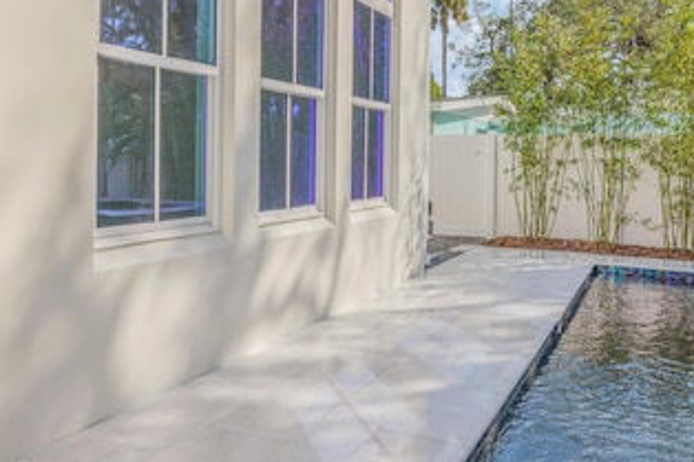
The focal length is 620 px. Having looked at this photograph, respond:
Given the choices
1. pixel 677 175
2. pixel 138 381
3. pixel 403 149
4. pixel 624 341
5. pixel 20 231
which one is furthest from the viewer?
pixel 677 175

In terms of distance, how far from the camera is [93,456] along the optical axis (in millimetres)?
2851

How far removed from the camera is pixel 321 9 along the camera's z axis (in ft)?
16.1

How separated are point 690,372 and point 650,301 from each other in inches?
84.6

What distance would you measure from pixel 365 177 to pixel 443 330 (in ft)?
5.64

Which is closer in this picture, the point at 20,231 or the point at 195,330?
the point at 20,231

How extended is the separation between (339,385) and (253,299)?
856 mm

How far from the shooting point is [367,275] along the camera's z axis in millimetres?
5748

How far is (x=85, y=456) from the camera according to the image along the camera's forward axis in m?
2.85

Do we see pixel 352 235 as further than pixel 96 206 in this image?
Yes

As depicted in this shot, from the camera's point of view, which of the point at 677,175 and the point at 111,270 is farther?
the point at 677,175

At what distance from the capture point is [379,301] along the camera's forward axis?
574cm

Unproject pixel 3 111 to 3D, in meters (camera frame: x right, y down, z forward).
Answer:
(-1.36, -0.49, 2.55)

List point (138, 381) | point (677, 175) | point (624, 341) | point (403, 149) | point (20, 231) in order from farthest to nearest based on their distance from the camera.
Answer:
point (677, 175) → point (403, 149) → point (624, 341) → point (138, 381) → point (20, 231)

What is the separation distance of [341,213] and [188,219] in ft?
5.56

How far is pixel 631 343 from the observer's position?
4.78 m

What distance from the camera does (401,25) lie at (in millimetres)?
6084

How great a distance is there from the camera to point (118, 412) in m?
3.26

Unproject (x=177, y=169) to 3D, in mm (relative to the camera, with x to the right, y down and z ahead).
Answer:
(-949, -369, 3611)

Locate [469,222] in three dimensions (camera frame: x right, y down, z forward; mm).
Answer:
(2001, -177, 9966)

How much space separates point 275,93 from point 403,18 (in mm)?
2315

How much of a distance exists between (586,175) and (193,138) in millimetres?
6771

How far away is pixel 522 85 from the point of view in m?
8.72
